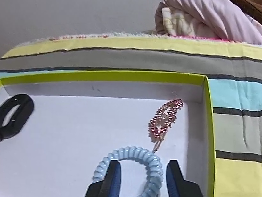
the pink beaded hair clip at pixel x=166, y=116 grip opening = 1.9 centimeters.
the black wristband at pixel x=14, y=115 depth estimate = 18.9 centimeters.
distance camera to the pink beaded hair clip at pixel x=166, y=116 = 18.3 centimeters.
